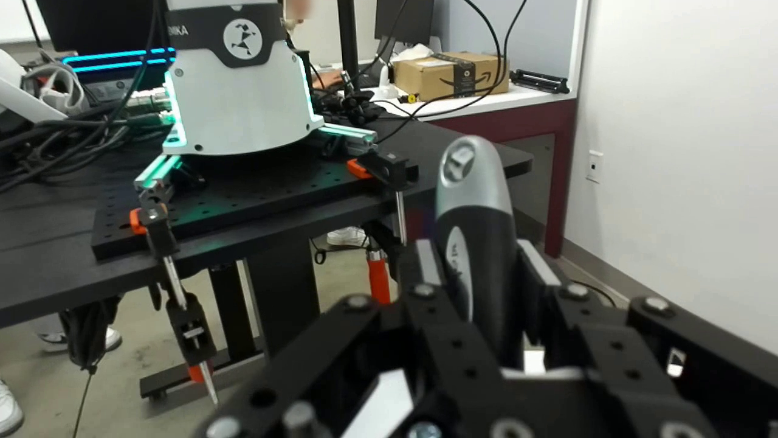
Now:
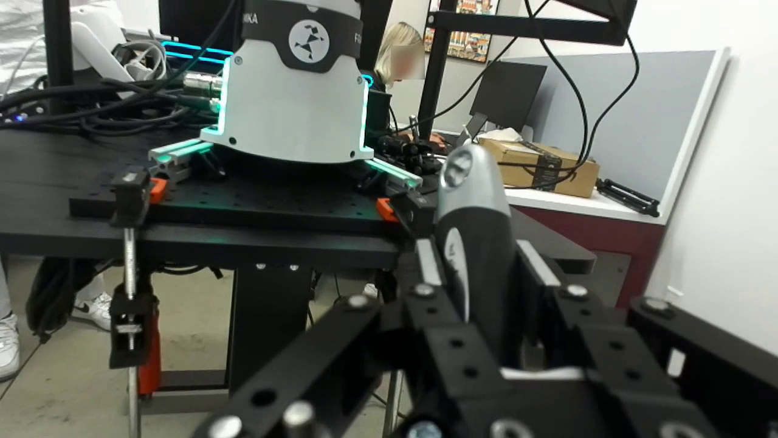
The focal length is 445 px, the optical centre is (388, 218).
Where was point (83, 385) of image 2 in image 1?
[95, 408]
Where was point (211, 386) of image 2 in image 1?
[220, 367]
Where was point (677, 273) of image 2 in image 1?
[594, 138]
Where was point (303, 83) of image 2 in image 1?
[248, 78]
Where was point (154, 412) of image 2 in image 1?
[175, 407]
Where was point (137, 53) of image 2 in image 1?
[44, 80]
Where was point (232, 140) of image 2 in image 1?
[198, 147]
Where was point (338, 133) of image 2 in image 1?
[290, 113]
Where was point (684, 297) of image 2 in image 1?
[603, 157]
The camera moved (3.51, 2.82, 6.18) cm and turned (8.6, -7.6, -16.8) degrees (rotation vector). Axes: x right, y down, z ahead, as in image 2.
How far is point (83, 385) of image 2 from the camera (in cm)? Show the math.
Match in image 1: (95, 408)
Lens distortion: small
Corrected for the turn = (95, 408) rotated by (-8.6, 7.6, 16.8) degrees = (109, 386)
Disparity in x = 109 - 83 = 26 px
Pixels from centre = 109 - 388 = -279 px
Depth = (focal length * move right - pixels from centre * move ahead) / disparity = (445 * 3.51 - (-279) * 6.18) / 26 = (1561.95 - (-1724.22)) / 26 = 3286.17 / 26 = 126.4 cm
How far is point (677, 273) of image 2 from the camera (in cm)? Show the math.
Match in image 1: (594, 138)
Lens distortion: small
Corrected for the turn = (594, 138) rotated by (-8.6, 7.6, 16.8) degrees = (675, 277)
Disparity in y = 277 - 273 = 4 px, too small to triangulate
Depth by eye: about 154.4 cm
